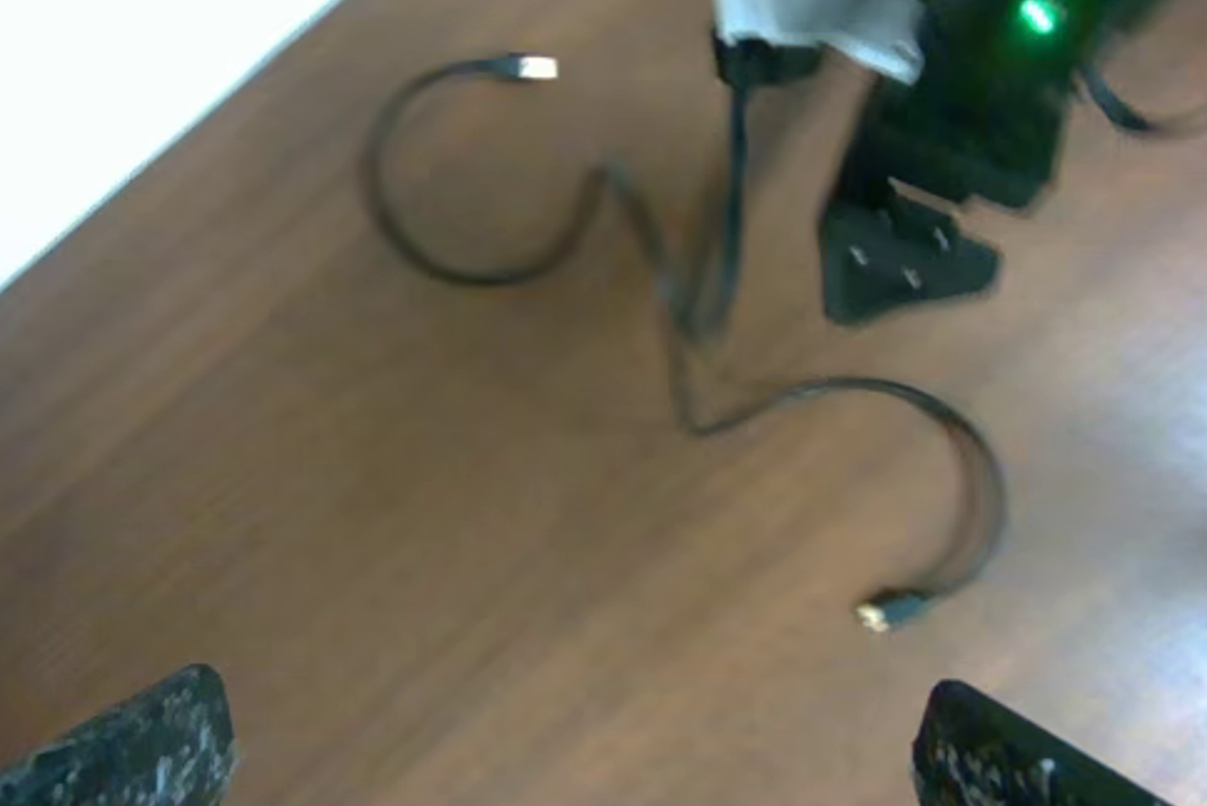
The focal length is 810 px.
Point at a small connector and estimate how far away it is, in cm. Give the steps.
Location: (891, 607)
Opposite edges: (860, 623), (918, 594)
Span in the image = sqrt((918 - 860)^2 + (623 - 594)^2) = 65 px
True span: about 3.4 cm
Depth = focal length * true span / span in the image = 810 * 3.4 / 65 = 42.4 cm
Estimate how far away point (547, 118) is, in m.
0.52
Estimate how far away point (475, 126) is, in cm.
52.6
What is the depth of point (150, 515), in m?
0.51
